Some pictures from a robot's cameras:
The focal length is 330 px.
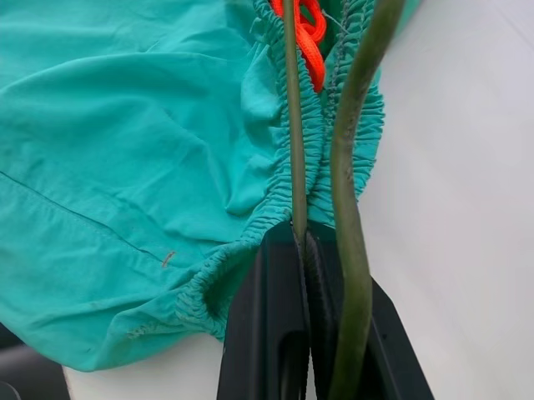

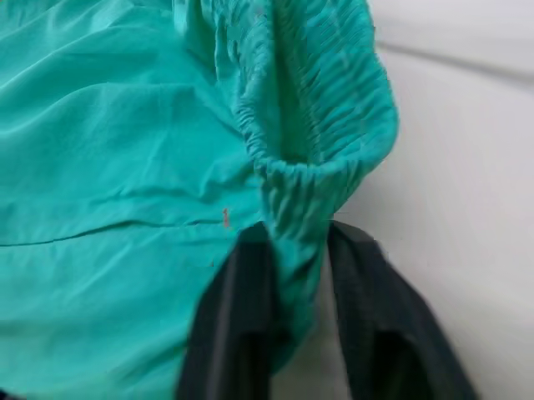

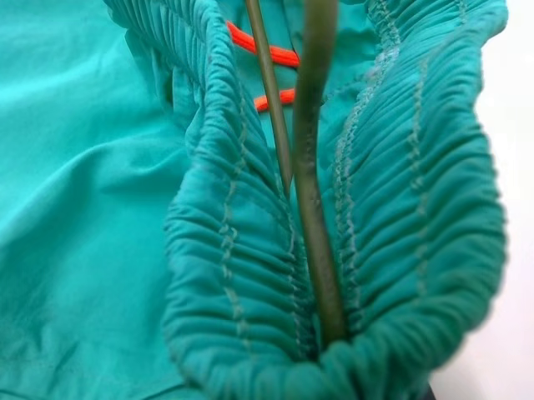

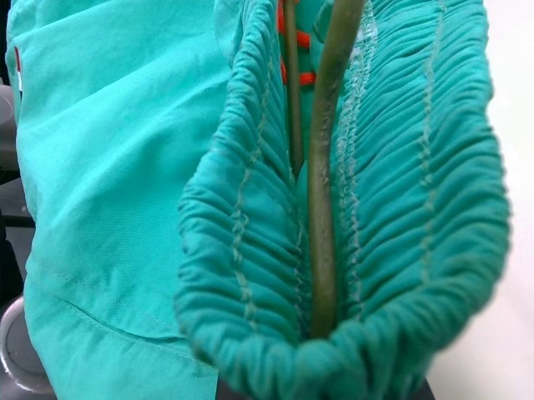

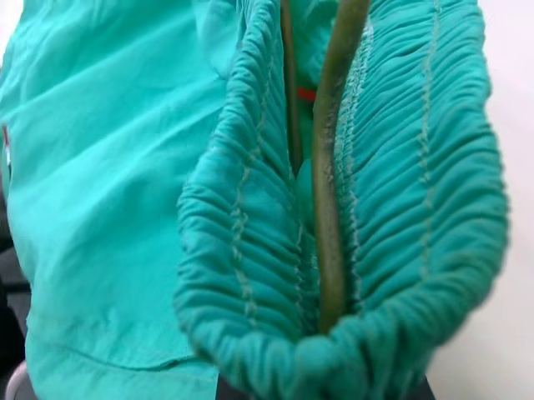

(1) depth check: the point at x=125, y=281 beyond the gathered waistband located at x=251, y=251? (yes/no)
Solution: Yes.
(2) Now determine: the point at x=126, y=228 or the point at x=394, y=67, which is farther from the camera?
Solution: The point at x=126, y=228.
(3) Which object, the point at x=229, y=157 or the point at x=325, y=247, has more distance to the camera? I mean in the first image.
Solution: The point at x=229, y=157.
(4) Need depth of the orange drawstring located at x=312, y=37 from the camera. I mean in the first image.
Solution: ~11.0 cm.
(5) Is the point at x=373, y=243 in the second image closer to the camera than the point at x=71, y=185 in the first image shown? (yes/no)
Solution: Yes.
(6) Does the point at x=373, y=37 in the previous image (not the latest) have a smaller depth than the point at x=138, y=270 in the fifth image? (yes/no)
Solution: Yes.
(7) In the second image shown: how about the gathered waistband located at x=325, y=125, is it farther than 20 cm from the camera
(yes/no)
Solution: No.
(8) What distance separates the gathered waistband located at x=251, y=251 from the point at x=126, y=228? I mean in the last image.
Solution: ~8.4 cm.
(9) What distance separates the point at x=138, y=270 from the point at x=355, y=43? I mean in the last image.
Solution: ~11.9 cm.
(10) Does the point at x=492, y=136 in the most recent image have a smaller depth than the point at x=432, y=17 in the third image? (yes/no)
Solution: Yes.
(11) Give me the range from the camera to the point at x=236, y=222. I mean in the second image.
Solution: ~10.5 cm.
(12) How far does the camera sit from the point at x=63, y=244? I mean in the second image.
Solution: ~11.3 cm.
